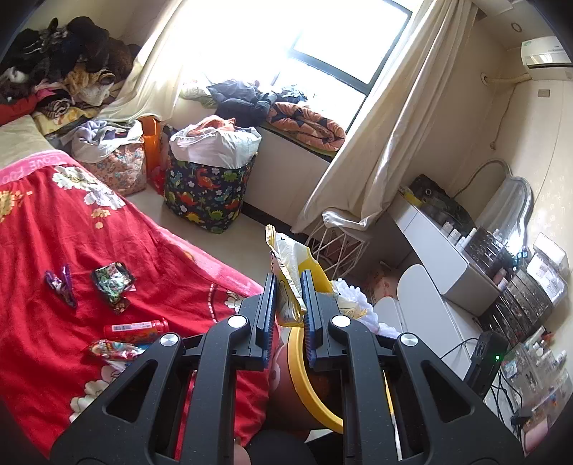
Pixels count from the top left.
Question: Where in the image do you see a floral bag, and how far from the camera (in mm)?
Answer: (117,168), 971 millimeters

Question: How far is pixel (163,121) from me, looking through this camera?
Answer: The camera is 1311 millimeters from pixel (163,121).

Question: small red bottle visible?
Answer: yes

